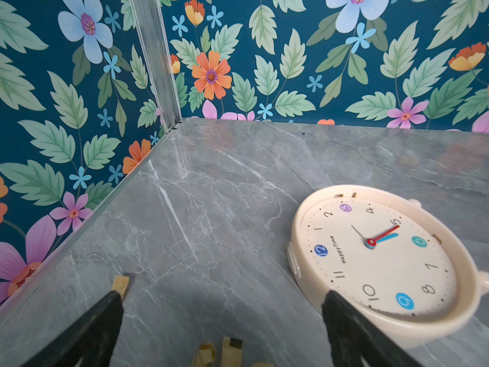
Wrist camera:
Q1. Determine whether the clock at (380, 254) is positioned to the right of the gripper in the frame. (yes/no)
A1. Yes

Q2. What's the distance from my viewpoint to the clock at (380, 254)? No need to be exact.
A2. Roughly 7 in

